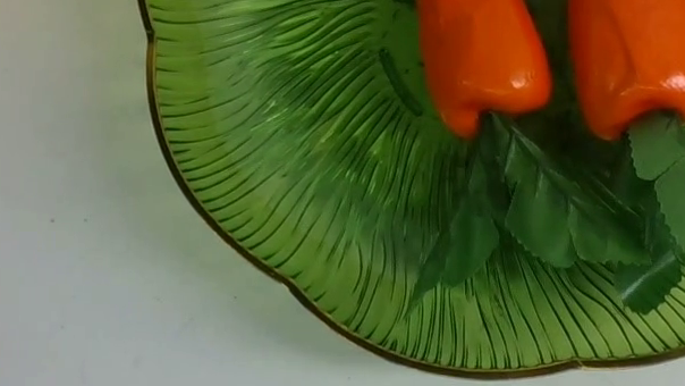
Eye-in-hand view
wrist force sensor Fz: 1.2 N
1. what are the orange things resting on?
They're on the ribbed green glass-looking plate.
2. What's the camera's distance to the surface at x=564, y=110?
approximately 34.7 cm
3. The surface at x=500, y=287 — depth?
approximately 33.4 cm
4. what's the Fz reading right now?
1.2 N
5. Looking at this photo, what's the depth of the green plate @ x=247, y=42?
approximately 36.1 cm
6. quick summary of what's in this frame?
A ribbed, see-through dish with a scalloped rim sits on a pale surface, holding two shiny orange pepper-like items and some leaves.
